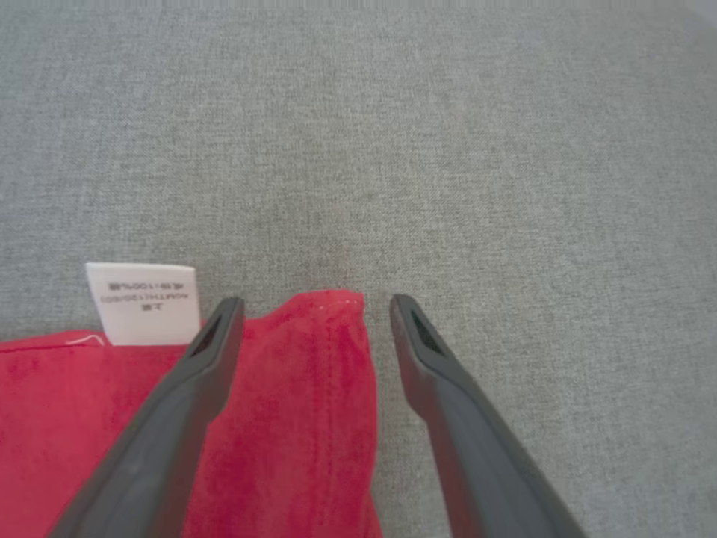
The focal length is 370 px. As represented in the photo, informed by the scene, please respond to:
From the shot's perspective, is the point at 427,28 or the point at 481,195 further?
the point at 427,28

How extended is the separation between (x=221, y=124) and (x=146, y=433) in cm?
11.8

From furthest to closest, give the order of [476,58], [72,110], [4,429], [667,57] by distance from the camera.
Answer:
[667,57]
[476,58]
[72,110]
[4,429]

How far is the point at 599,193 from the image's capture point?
161 mm

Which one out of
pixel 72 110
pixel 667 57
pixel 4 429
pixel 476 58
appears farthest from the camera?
pixel 667 57

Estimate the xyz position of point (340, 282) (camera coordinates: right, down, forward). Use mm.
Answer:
(-6, 5, 130)

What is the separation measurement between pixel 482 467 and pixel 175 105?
15.6 cm

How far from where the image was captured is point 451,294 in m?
0.14

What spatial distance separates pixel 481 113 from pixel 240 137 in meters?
0.10

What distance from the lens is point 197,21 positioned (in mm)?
158

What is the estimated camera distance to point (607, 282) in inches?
5.88

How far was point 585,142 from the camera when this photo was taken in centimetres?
16.8

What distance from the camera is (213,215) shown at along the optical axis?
0.13 meters

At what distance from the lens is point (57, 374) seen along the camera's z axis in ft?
0.33

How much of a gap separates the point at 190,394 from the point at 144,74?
13.8 cm

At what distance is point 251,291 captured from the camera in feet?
0.40

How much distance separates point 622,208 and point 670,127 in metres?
0.06

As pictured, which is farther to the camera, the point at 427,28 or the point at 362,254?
the point at 427,28

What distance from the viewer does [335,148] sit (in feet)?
0.48

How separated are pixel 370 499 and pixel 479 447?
2.42 inches

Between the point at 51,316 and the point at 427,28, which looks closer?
the point at 51,316

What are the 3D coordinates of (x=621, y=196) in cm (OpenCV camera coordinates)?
(11.0, -3.0, 16.3)

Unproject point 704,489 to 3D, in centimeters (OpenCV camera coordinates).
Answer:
(13.2, 8.3, 13.5)
